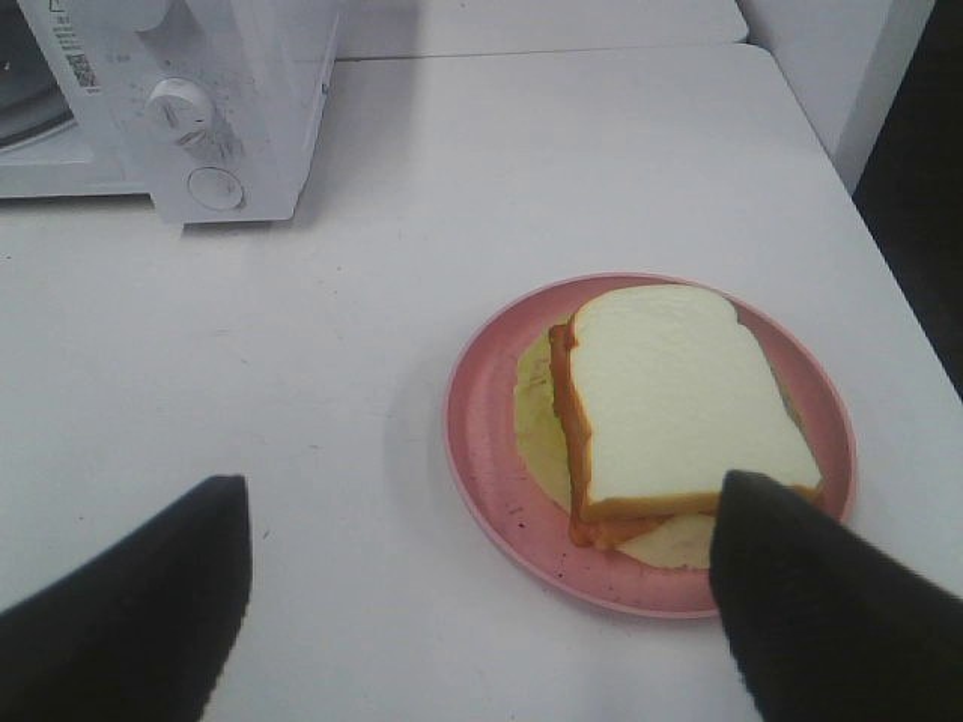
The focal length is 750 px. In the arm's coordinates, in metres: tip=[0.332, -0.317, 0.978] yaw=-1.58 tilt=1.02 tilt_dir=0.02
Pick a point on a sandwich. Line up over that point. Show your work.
Sandwich: at (677, 406)
Spot straight below the gripper: below the image
Error right in the image: about 0.093 m
Error up in the image: about 0.146 m
Image right, in the arm's axes = (cos(yaw), sin(yaw)) = (cos(-1.58), sin(-1.58)) = (-0.009, -1.000)
Image up, in the arm's axes = (-sin(yaw), cos(yaw)) = (1.000, -0.009)
Move = error right * image right + error up * image up = 0.093 * (-0.009, -1.000) + 0.146 * (1.000, -0.009) = (0.145, -0.094) m
Target = tip + move = (0.332, -0.317) + (0.145, -0.094) = (0.477, -0.411) m
Distance to move = sqrt(0.145^2 + (-0.094)^2) = 0.173 m
Lined up before moving (within 0.02 m)? 0.173 >= 0.02, so no
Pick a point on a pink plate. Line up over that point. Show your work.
Pink plate: at (491, 453)
Spot straight below the gripper: below the image
Error right in the image: about 0.002 m
Error up in the image: about 0.146 m
Image right, in the arm's axes = (cos(yaw), sin(yaw)) = (cos(-1.58), sin(-1.58)) = (-0.009, -1.000)
Image up, in the arm's axes = (-sin(yaw), cos(yaw)) = (1.000, -0.009)
Move = error right * image right + error up * image up = 0.002 * (-0.009, -1.000) + 0.146 * (1.000, -0.009) = (0.146, -0.003) m
Target = tip + move = (0.332, -0.317) + (0.146, -0.003) = (0.478, -0.320) m
Distance to move = sqrt(0.146^2 + (-0.003)^2) = 0.146 m
Lined up before moving (within 0.02 m)? 0.146 >= 0.02, so no
